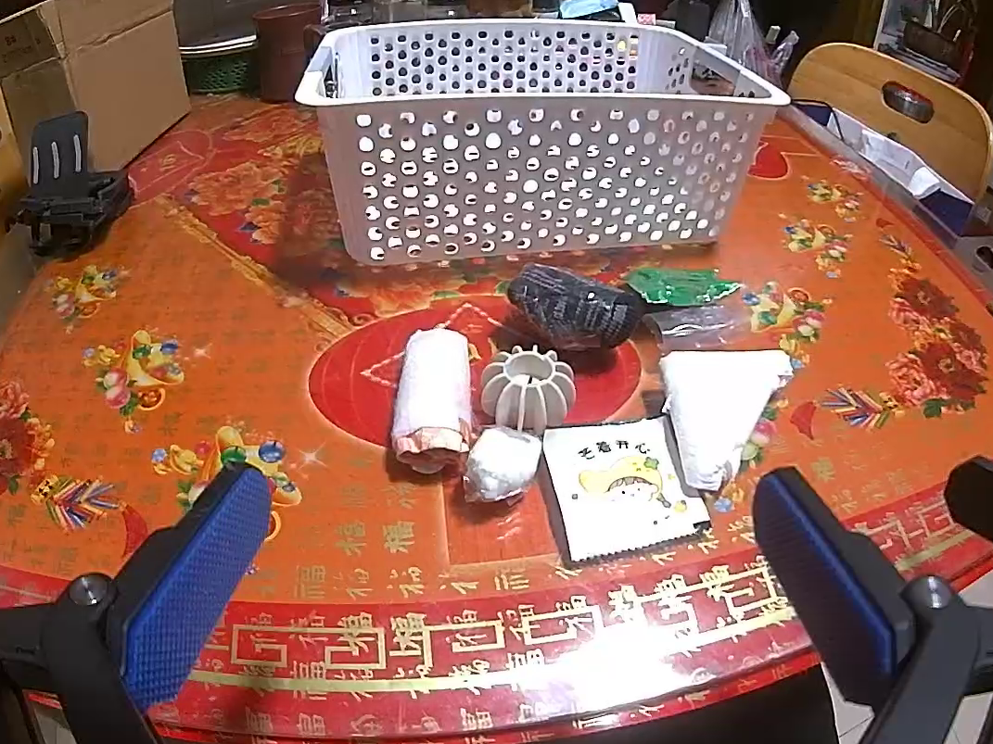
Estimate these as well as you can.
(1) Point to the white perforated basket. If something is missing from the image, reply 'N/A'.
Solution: [537, 152]
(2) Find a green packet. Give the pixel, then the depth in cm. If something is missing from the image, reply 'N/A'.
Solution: [681, 283], 33.7 centimetres
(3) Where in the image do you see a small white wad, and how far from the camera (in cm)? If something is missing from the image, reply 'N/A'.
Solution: [502, 464], 22.8 centimetres
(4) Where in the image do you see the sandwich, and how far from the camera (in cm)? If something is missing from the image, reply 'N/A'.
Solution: N/A
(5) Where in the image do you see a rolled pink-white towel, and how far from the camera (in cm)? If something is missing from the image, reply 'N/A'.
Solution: [432, 402], 24.8 centimetres
